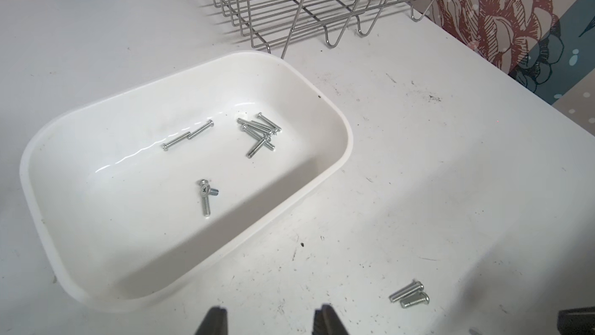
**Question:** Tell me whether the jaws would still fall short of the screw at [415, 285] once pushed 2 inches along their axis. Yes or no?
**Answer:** yes

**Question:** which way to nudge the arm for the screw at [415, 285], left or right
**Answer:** right

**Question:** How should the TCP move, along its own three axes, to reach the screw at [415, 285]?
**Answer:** right 5.1 inches, down 4.9 inches and forward 4.5 inches

